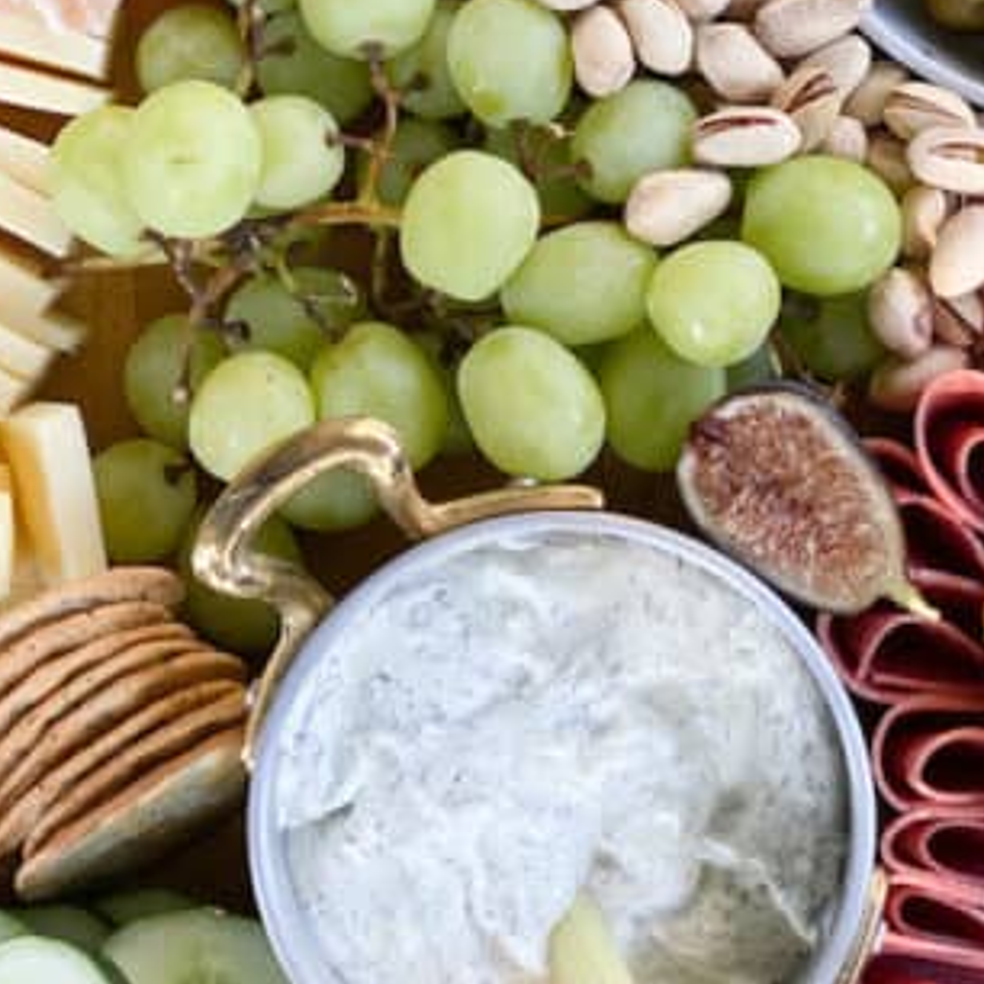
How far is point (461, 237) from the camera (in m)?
0.419
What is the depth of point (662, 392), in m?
0.449
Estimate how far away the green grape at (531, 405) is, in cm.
42.4
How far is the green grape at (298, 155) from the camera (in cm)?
43.3
